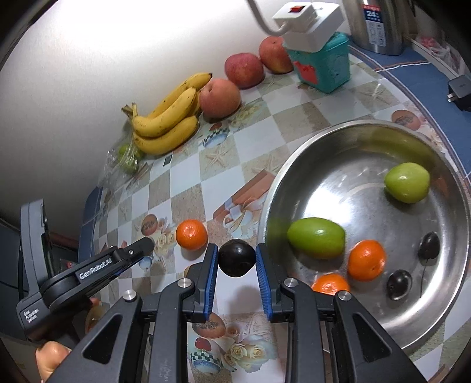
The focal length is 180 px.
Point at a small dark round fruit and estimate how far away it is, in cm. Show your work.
Position in the image: (236, 261)
Opposite edges: (222, 244), (248, 270)
Size in the image = sqrt((248 - 222)^2 + (270 - 244)^2) = 37 px
Real size ≈ 2.5 cm
Distance = focal length * real size / size in the image = 180 * 2.5 / 37 = 12.2 cm
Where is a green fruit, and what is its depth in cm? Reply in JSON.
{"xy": [318, 237], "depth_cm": 13.9}
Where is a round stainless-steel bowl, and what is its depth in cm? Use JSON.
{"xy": [332, 178], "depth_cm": 17.5}
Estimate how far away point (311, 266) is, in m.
0.160
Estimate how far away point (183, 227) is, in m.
0.214
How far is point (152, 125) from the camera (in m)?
0.304
